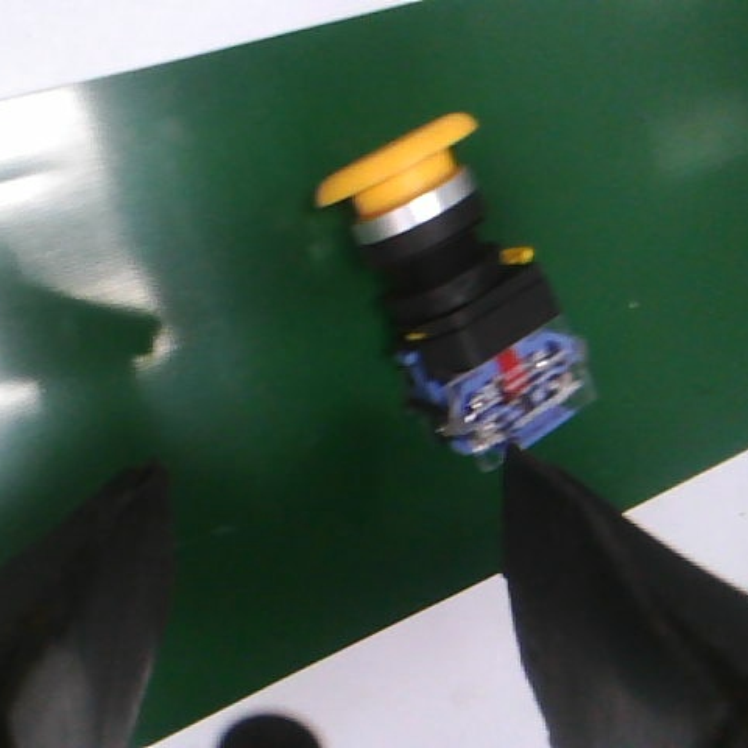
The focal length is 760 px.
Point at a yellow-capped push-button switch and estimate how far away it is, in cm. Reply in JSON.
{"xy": [413, 164], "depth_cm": 15.9}
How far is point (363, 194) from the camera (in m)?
0.167
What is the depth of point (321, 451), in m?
0.178
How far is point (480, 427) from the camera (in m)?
0.173
